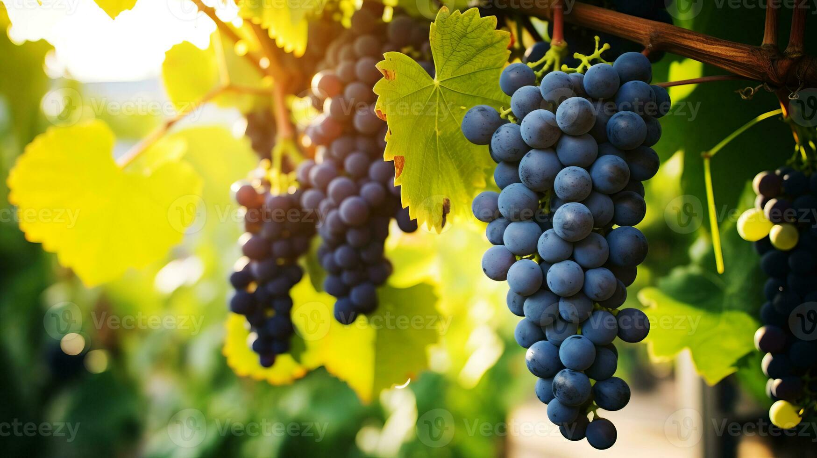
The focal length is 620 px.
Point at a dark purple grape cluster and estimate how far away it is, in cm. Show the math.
Position in the image: (354, 163)
Edges: (347, 322), (367, 3)
Size in pixels = sqrt((367 - 347)^2 + (322 - 3)^2) = 320 px
Real size: about 18.7 cm
Depth = focal length * real size / size in pixels = 620 * 18.7 / 320 = 36.2 cm
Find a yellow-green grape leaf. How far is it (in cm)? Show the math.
Position in the image: (441, 114)
Edges: (422, 223), (461, 14)
Size in pixels = sqrt((461 - 422)^2 + (223 - 14)^2) = 213 px
Real size: about 10.1 cm
Depth = focal length * real size / size in pixels = 620 * 10.1 / 213 = 29.4 cm
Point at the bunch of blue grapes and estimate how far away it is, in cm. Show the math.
Position in the image: (572, 225)
Edges: (569, 75), (572, 438)
Size in pixels = sqrt((572 - 569)^2 + (438 - 75)^2) = 363 px
Real size: about 14.8 cm
Depth = focal length * real size / size in pixels = 620 * 14.8 / 363 = 25.3 cm
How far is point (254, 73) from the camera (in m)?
0.454
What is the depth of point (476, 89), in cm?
30.2
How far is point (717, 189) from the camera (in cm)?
38.7
